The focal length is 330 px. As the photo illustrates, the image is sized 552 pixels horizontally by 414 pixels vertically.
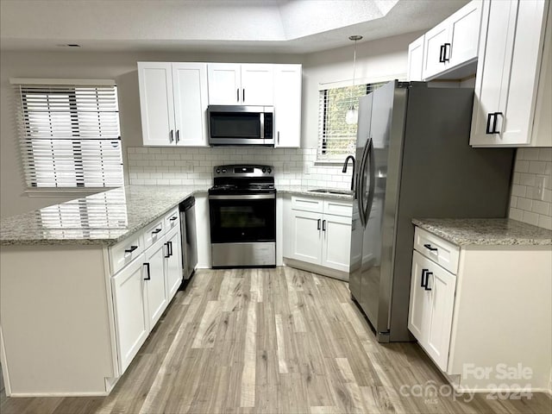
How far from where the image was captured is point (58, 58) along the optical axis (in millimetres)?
3871

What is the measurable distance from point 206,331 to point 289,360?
721 millimetres

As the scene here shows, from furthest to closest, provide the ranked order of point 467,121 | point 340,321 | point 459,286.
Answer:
1. point 340,321
2. point 467,121
3. point 459,286

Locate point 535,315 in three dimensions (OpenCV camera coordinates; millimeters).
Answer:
(1421, 594, 1787)

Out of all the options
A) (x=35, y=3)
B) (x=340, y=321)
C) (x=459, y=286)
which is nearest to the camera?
(x=459, y=286)

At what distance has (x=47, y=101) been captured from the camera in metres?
3.93

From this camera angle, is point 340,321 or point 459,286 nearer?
point 459,286

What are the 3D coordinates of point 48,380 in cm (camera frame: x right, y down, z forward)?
(-127, 97, 182)

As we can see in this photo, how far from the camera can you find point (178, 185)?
13.6 feet

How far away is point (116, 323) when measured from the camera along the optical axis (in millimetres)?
1780

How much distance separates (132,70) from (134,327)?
3178 mm

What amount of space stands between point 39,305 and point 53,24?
118 inches

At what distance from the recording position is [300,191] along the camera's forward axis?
3680 millimetres

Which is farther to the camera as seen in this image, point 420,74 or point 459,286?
point 420,74

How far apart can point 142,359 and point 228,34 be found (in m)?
3.09

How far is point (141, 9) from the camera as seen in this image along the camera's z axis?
3.29 m

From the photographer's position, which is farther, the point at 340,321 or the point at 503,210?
the point at 340,321

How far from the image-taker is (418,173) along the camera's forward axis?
7.05ft

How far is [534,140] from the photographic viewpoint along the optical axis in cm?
163

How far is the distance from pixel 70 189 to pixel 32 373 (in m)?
2.88

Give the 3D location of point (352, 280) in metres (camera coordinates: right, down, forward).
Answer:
(0.71, 0.69, 3.04)

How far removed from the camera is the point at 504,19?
5.76 feet

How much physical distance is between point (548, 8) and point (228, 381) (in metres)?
2.56
